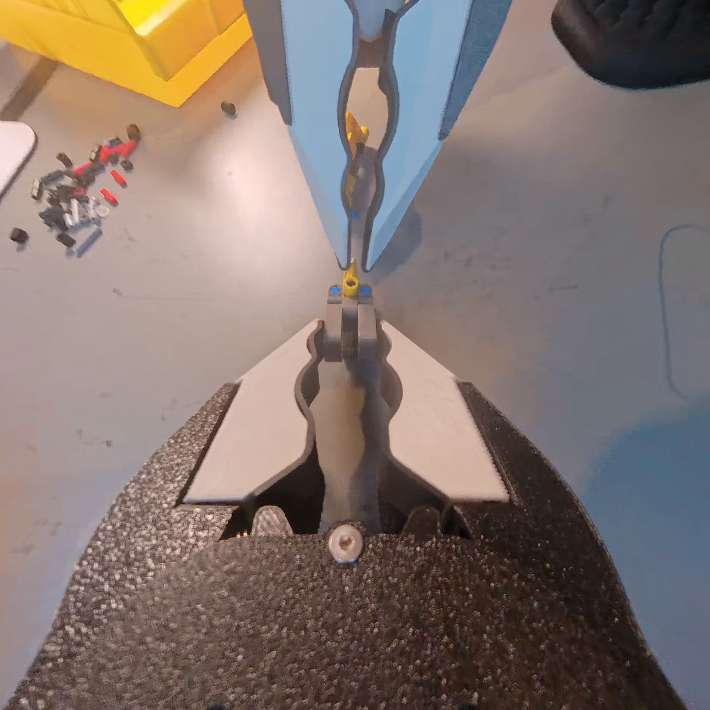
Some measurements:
How far off is the point at (298, 244) from whoever took this picture? Give it in millimetres. 195
Quick one: the grey desk located at (192, 307) or the point at (497, 5), which is farther out from the camera? grey desk located at (192, 307)
Depth reading at the point at (668, 303)? Give it in millimetres. 156
Let me know the depth of the yellow bin located at (127, 42). Give it in millimetres. 207
The little yellow connector located at (350, 286) closer than 360mm to the lens? (yes/no) Yes.
I need the depth offset of the point at (31, 2) relative to the point at (602, 174), please. Give it in millimetres. 41
So how far is the point at (298, 244) from the little yellow connector located at (350, 286)? Give it in millimetres. 62
